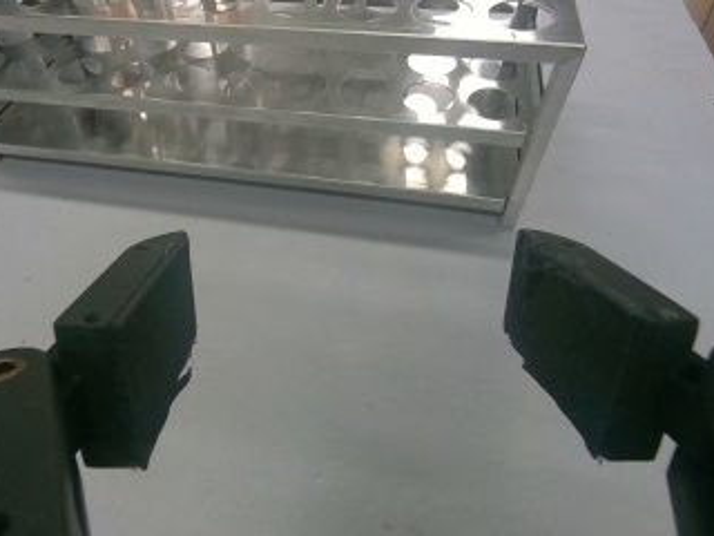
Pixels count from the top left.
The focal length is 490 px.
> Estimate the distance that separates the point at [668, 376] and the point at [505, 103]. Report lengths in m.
0.114 m
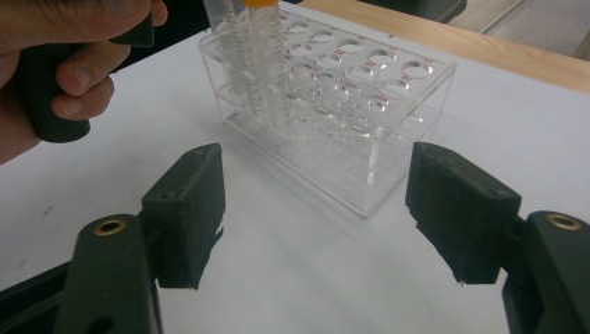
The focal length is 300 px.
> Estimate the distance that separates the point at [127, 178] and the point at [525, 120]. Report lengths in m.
0.318 m
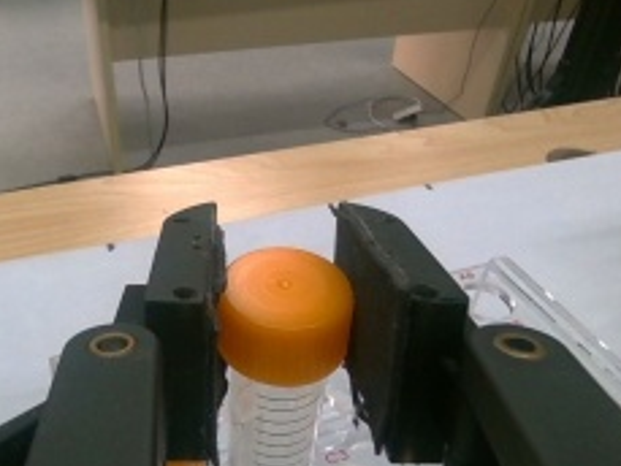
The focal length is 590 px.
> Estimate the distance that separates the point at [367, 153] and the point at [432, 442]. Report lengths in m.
0.382 m
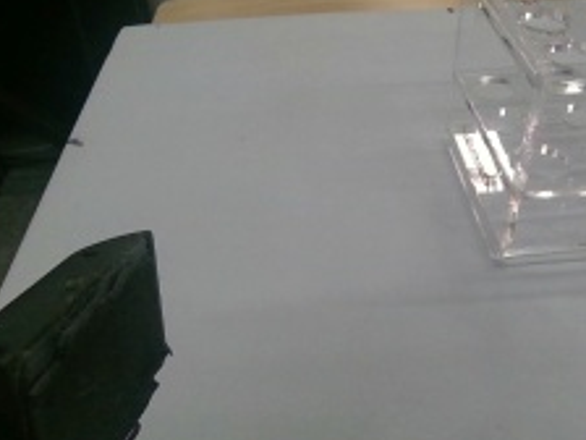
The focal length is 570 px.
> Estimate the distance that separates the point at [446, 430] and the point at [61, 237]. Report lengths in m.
0.156 m
